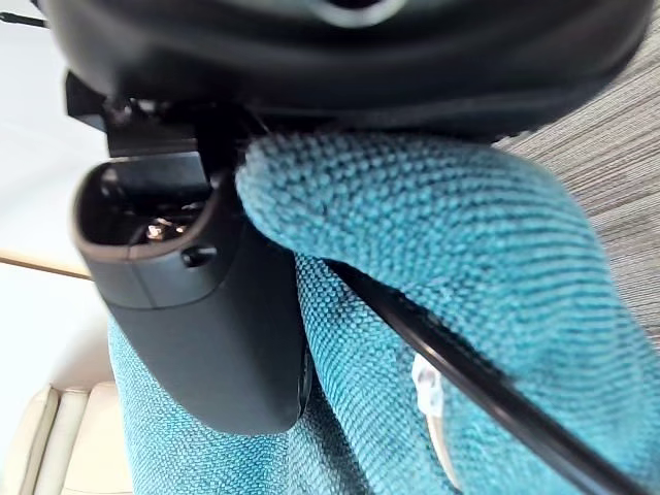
**Question:** What's the z-distance of pixel column 487, row 156 from the camera in inches?
**Answer:** ~2.3 in.

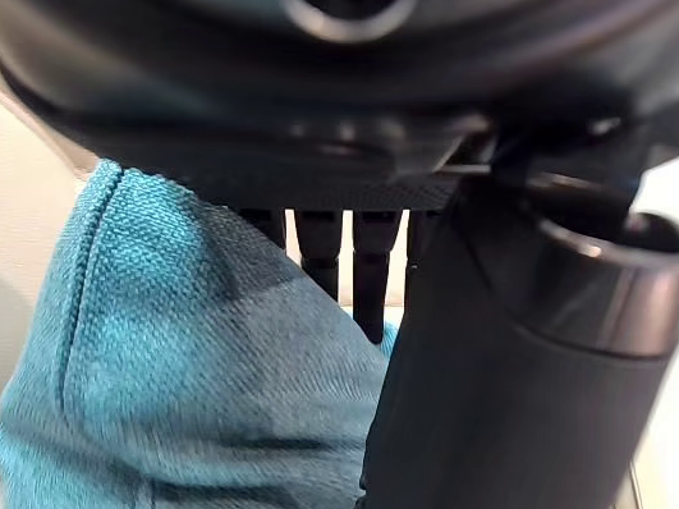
**Question:** What's the z-distance of pixel column 111, row 166 from the camera in inches?
**Answer:** ~3.2 in.

